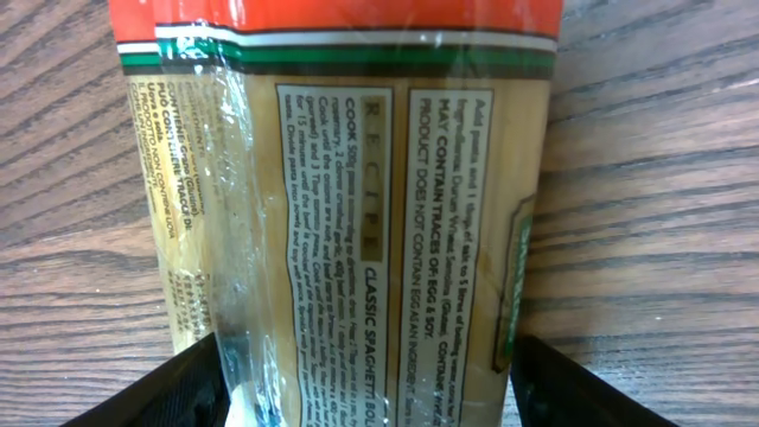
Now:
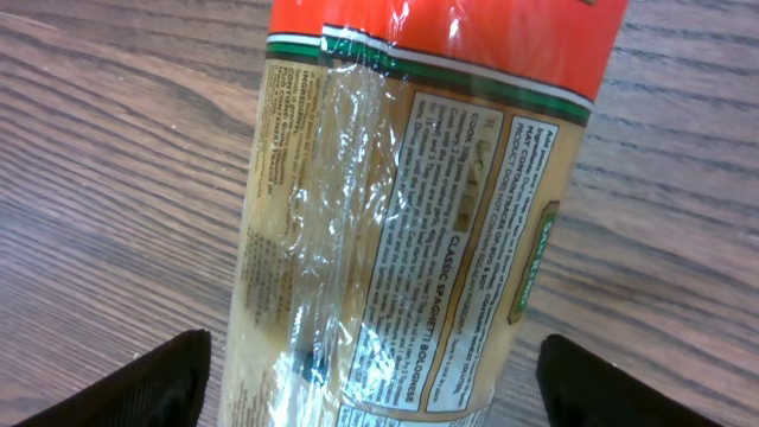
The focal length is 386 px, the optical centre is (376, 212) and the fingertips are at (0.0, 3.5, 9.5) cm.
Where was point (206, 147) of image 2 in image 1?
[133, 294]
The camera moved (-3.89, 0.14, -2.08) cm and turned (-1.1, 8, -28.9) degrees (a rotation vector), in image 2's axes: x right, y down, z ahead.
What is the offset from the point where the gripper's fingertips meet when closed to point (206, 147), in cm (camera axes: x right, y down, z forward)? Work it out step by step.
Same point in image 1: (133, 294)
Lens distortion: small
Without the rotation = (133, 294) rotated by (1.1, -8, 28.9) degrees = (43, 139)
Disparity in x = 43 - 206 = -163 px
Pixels from centre = 43 - 376 = -333 px
Depth = (focal length · move right - pixels from centre · move ahead) / disparity = (386 · (-3.89) - (-333) · (-2.08)) / (-163) = (-1501.54 - 692.64) / (-163) = -2194.18 / (-163) = 13.5 cm
Right of the camera = (x - centre x) · depth / focal length = (206 - 376) · 13.5 / 386 = -5.9 cm
Down from the camera = (y - centre y) · depth / focal length = (147 - 212) · 13.5 / 386 = -2.3 cm
From the fingertips = (right, down, depth) - fingertips = (-5.9, -2.3, 13.5) - (0.0, 3.5, 9.5) = (-5.9, -5.8, 4.0) cm
Between the fingers? no
